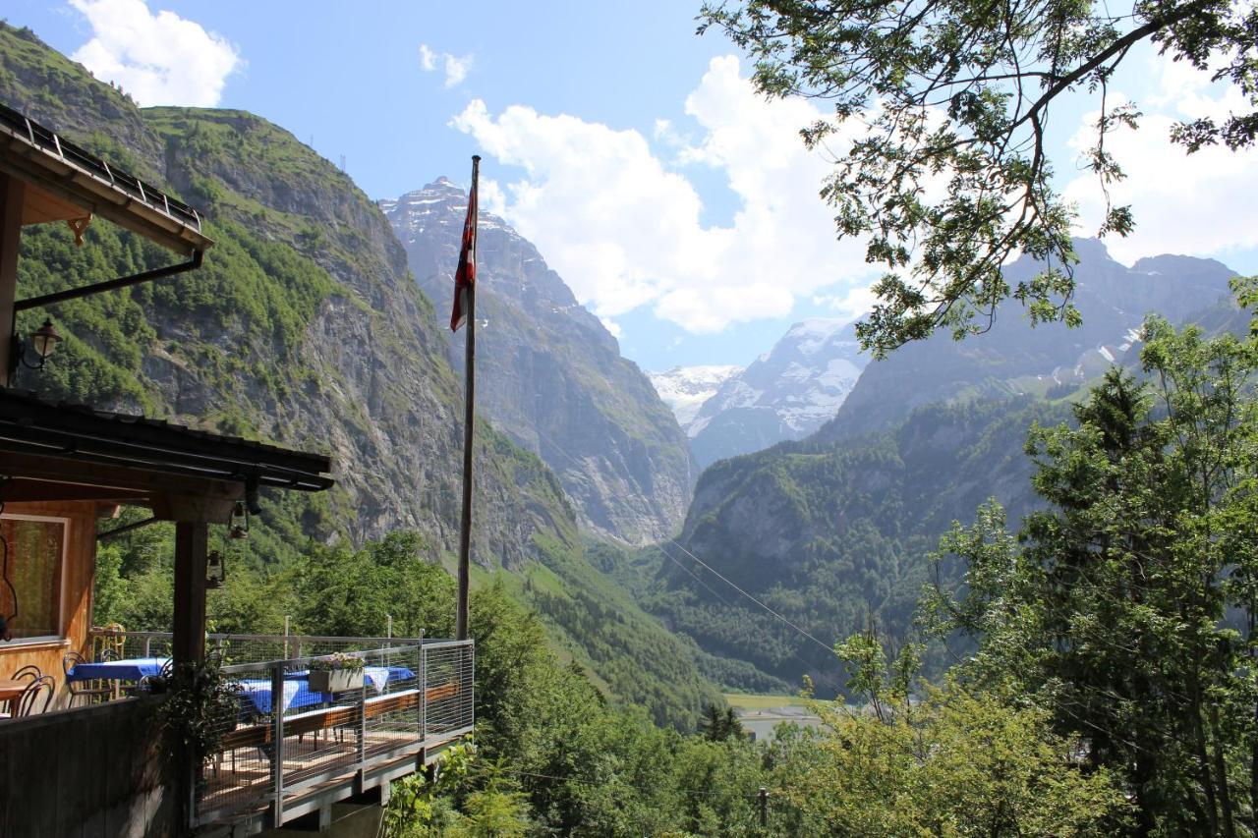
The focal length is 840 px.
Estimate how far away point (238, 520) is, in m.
8.344
